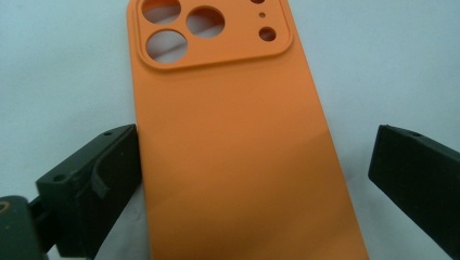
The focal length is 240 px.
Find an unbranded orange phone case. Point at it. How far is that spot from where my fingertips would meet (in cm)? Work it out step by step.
Where the fingertips would meet: at (251, 143), depth ≈ 11.2 cm
Unbranded orange phone case: at (239, 163), depth ≈ 8.9 cm
Forward = object depth - fingertip depth = 8.9 - 11.2 = -2.3 cm
Right of the fingertips ≈ -0.7 cm
Down from the fingertips ≈ 0.6 cm
Distance = √(forward² + right² + down²) = √((-2.3)² + (-0.7)² + 0.6²) = 2.5 cm
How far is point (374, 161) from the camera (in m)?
0.084
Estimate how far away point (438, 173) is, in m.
0.063
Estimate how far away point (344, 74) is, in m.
0.115
